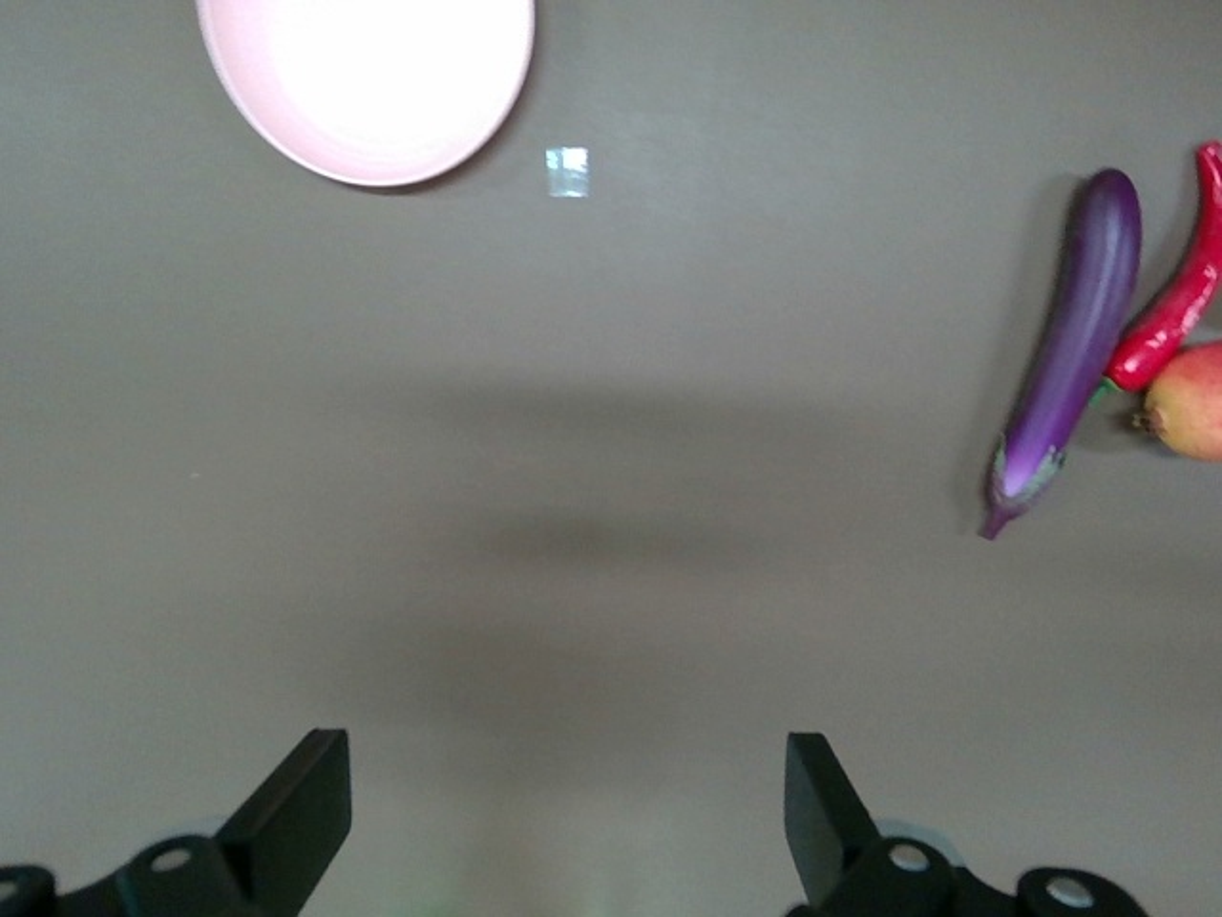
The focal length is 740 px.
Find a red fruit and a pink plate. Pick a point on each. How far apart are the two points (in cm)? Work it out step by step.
Red fruit: at (1180, 415), depth ≈ 47.6 cm
Pink plate: at (371, 90), depth ≈ 46.8 cm
Offset in the image plane ≈ 56.2 cm
Depth offset = 47.6 - 46.8 = 0.8 cm
Total distance = √(offset in the image plane² + depth offset²) = √(56.2² + 0.8²) = 56.2 cm
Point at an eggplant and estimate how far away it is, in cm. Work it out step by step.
Position in the image: (1100, 258)
Edges: (1020, 514), (1126, 177)
Size in pixels = √((1126 - 1020)² + (514 - 177)²) = 353 px
Real size ≈ 22.3 cm
Distance from the camera = focal length × real size / size in pixels = 740 × 22.3 / 353 = 46.7 cm
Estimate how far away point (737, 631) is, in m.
0.573
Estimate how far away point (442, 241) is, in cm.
49.7
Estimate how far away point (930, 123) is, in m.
0.469
